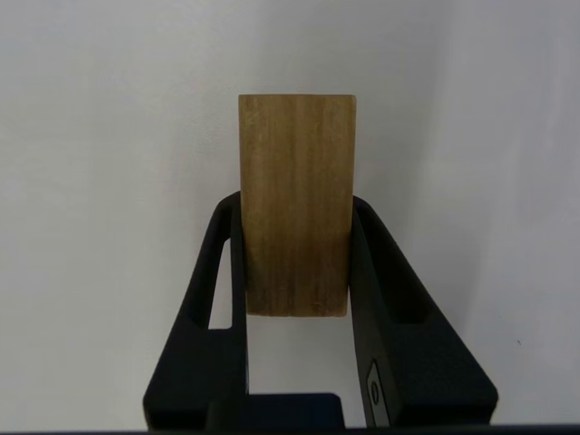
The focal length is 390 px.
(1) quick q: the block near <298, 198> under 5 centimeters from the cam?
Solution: no
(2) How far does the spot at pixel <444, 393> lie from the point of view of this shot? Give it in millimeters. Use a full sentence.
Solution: The range from the camera to the spot at pixel <444, 393> is 63 millimeters.
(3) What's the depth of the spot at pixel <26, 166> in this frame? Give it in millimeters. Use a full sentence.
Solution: The spot at pixel <26, 166> has a depth from the camera of 136 millimeters.
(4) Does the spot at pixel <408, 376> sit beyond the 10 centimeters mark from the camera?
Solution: no
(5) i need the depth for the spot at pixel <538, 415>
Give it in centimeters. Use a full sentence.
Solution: In camera coordinates, the spot at pixel <538, 415> has a depth of 17.4 centimeters.
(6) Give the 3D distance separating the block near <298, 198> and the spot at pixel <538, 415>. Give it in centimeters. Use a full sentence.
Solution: The actual distance between the block near <298, 198> and the spot at pixel <538, 415> is close to 15.7 centimeters.
